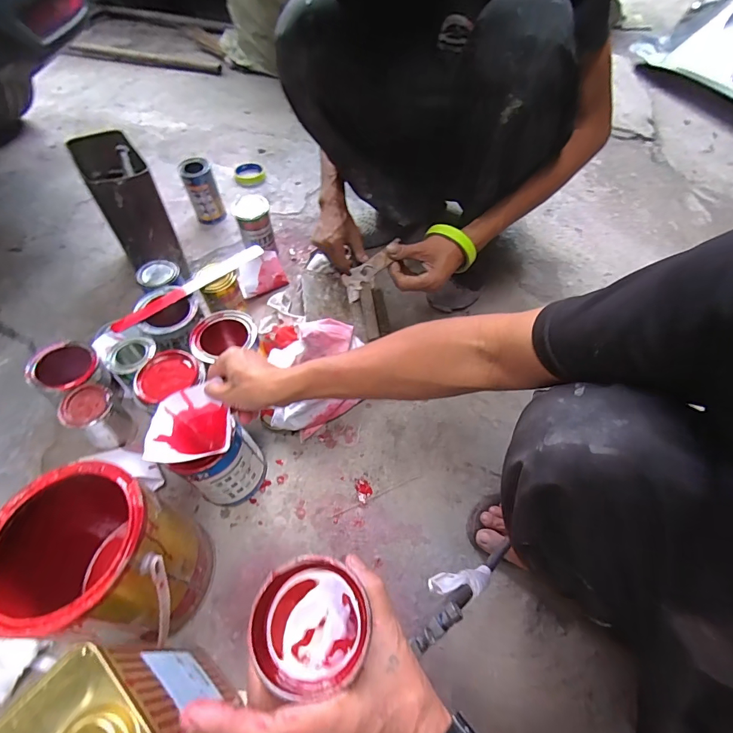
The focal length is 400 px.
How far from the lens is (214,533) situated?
1.940 feet

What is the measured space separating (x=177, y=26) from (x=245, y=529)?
1.877m

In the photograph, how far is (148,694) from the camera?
314 millimetres

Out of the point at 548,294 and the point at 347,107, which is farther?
the point at 548,294

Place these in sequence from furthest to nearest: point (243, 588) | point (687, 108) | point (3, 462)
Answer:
point (687, 108) > point (3, 462) > point (243, 588)

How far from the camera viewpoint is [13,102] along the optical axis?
1.091 meters

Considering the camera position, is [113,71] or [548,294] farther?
[113,71]

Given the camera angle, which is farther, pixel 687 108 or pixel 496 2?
pixel 687 108

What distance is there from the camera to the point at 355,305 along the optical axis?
0.831m

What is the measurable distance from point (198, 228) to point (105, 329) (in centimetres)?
36.2

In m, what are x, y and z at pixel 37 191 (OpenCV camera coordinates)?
(-0.837, -0.445, 1.016)

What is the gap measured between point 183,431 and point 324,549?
0.854 feet

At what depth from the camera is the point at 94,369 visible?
0.642 metres

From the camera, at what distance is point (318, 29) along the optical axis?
0.560 meters

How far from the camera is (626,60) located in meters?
1.579

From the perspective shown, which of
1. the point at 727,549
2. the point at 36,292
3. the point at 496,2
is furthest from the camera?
the point at 36,292

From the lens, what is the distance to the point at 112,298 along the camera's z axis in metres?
0.836

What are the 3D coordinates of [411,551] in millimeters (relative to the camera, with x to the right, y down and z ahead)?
(66, 274, 590)

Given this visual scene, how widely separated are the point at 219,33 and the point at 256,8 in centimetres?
47.4

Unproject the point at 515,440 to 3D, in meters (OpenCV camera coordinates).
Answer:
(0.124, 0.062, 0.333)

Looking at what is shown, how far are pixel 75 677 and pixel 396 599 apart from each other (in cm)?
37.6

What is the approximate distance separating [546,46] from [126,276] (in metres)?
0.858

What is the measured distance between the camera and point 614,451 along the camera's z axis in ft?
0.844
